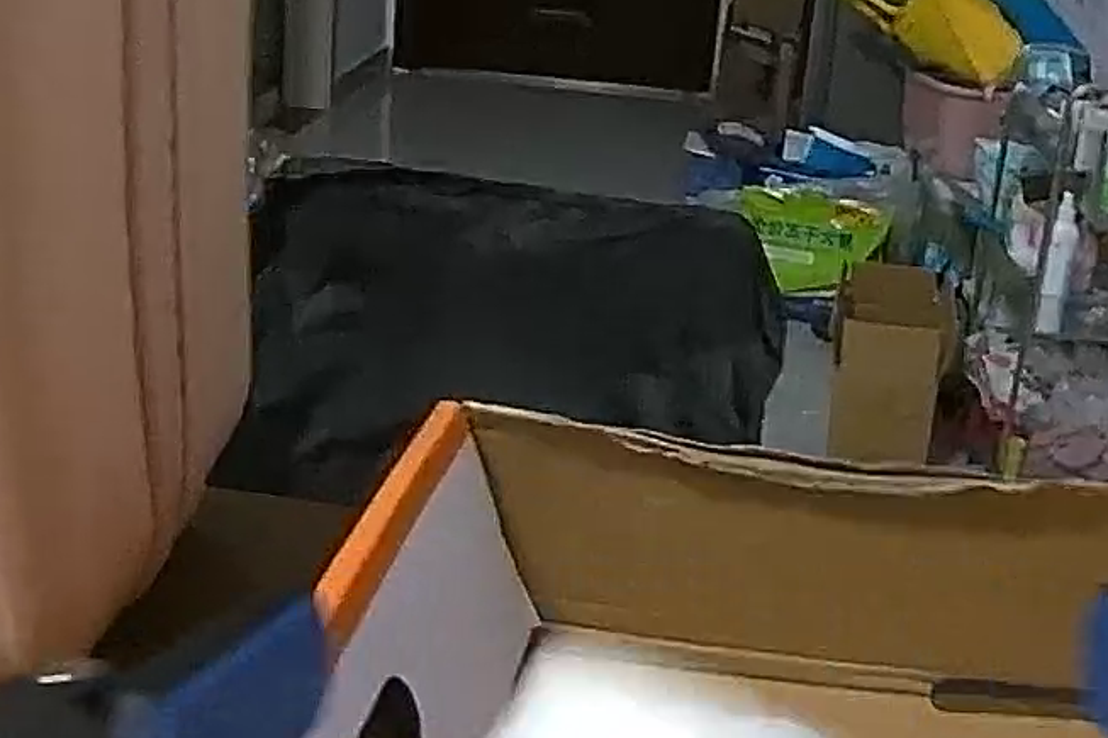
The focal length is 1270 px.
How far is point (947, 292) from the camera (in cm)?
222.6
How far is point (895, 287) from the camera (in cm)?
212.1
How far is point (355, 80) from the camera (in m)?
4.224
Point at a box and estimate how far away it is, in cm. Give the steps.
Pixel: (891, 336)
Edges: (834, 358), (942, 370)
Apparent size = √((942 − 834)² + (370 − 358)²) = 109 px
Real size ≈ 16.9 cm
Depth = focal length × real size ÷ apparent size = 1270 × 16.9 ÷ 109 = 196.9 cm
